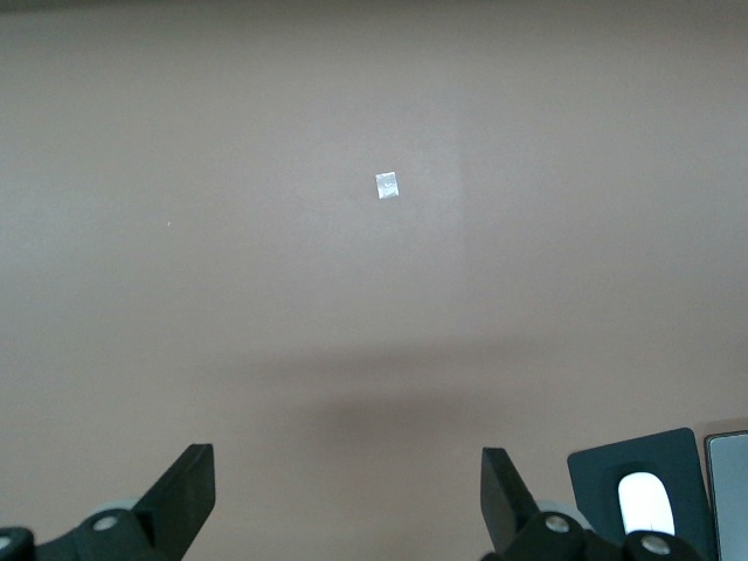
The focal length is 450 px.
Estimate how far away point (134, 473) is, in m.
0.59
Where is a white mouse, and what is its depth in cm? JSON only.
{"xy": [645, 501], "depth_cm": 55.4}
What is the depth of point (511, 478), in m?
0.12
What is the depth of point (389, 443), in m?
0.58
